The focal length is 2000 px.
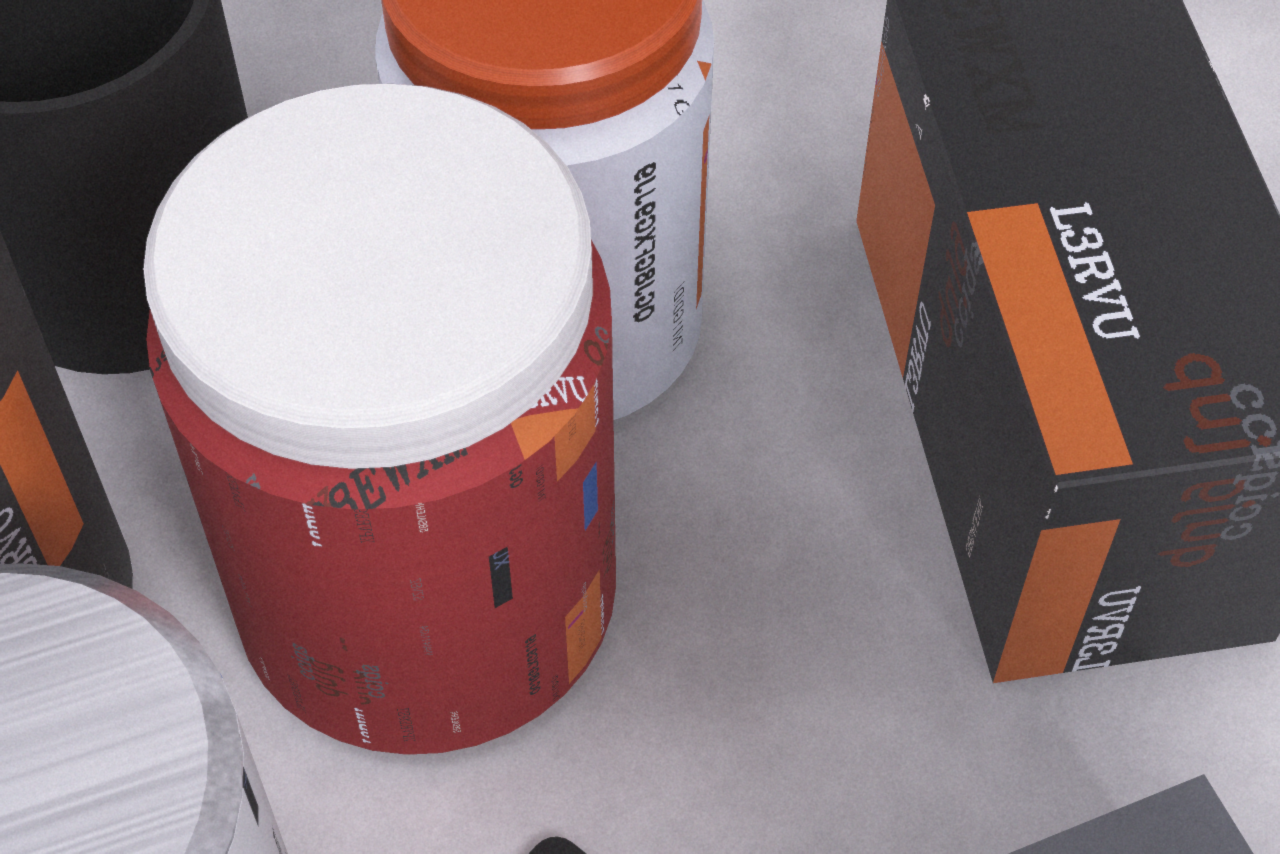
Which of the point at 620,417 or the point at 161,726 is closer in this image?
the point at 161,726

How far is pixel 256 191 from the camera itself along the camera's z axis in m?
0.326

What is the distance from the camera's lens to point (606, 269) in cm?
39.0

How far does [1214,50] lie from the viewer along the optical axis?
1.659 feet

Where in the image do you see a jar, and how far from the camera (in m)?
[393, 409], 0.302 m

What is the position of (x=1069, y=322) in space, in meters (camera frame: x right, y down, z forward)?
(0.078, -0.019, 0.363)

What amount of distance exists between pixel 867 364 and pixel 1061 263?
0.084 m

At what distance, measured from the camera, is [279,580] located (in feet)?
1.122

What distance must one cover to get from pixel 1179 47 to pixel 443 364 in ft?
0.597

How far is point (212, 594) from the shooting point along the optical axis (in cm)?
41.5

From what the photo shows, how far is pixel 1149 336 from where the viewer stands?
0.362 meters

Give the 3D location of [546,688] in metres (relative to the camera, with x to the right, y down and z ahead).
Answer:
(-0.018, 0.051, 0.387)

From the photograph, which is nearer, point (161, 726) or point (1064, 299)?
point (161, 726)

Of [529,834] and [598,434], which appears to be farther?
[529,834]

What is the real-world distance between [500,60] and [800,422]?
0.125 meters

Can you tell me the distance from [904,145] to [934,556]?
8.6 centimetres

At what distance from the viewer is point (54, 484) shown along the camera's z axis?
1.176 feet

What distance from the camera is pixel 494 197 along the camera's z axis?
326mm
